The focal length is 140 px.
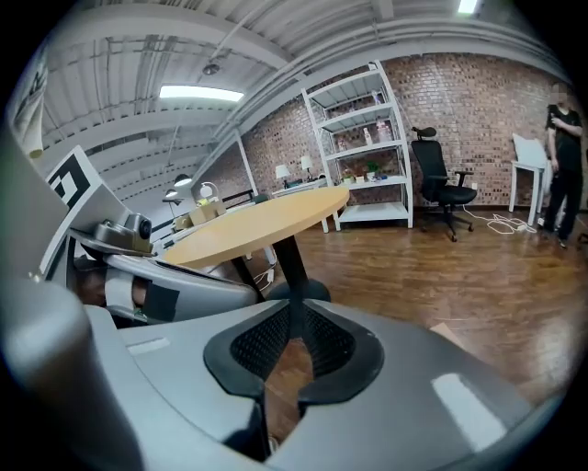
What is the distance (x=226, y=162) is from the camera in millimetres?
3647

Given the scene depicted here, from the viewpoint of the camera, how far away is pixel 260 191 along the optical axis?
337.9cm

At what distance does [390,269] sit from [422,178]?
5.166 feet

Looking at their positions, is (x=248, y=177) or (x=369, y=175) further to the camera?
(x=248, y=177)

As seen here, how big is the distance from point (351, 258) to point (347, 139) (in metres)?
1.81

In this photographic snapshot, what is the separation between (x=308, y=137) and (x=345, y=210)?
1.45 meters

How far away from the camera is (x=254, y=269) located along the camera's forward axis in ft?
5.25

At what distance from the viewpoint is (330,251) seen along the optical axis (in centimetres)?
152.7

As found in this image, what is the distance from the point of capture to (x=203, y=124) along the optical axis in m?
2.13

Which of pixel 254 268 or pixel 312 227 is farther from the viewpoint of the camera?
pixel 312 227

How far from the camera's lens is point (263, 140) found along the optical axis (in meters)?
2.67

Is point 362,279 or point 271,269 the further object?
point 271,269

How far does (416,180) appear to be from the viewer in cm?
156.9

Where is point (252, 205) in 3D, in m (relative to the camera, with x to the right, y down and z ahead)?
(-0.448, -0.265, 1.326)

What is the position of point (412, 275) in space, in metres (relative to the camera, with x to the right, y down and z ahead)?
(0.881, 0.330, 0.845)

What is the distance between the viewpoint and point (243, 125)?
2727mm

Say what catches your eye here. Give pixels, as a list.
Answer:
- standing person (562, 170)
- office chair (441, 189)

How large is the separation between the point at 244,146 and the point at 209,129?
1.21 m
